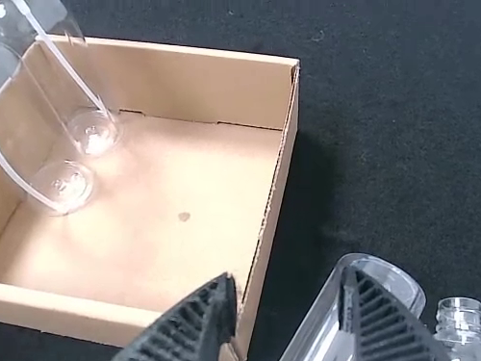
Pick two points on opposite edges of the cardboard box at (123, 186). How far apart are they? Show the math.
Actual size ≈ 15.0 cm
Edges: (93, 341), (151, 44)
Apparent size = √((151 - 93)² + (341 - 44)²) = 303 px
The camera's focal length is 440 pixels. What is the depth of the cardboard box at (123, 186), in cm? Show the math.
Distance from the camera = focal length · actual size / apparent size = 440 · 15.0 / 303 = 21.8 cm
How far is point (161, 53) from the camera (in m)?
0.23
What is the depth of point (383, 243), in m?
0.23
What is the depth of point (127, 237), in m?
0.23
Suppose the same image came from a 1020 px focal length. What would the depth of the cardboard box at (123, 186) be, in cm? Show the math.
Distance from the camera = focal length · actual size / apparent size = 1020 · 15.0 / 303 = 50.5 cm
